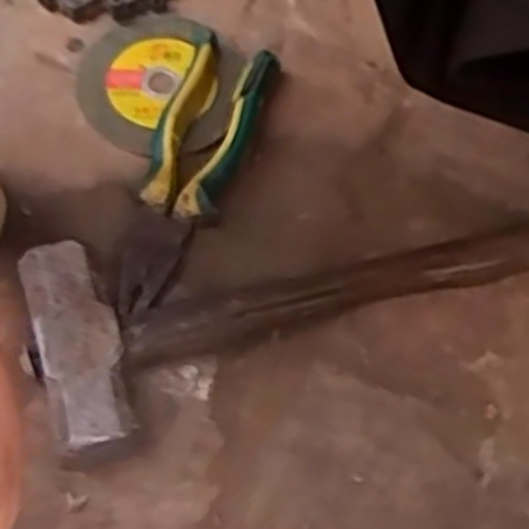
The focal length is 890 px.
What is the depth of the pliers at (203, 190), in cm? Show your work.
Edges: (246, 65), (145, 313)
Physical size across the view ≈ 15.3 cm
Size in pixels = sqrt((246 - 145)^2 + (313 - 65)^2) = 268 px
Distance = focal length * physical size / size in pixels = 890 * 15.3 / 268 = 50.8 cm
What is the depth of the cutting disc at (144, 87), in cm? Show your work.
Edges: (75, 73), (241, 73)
Physical size across the view ≈ 10.2 cm
Size in pixels = 241 - 75 = 166 px
Distance = focal length * physical size / size in pixels = 890 * 10.2 / 166 = 54.7 cm
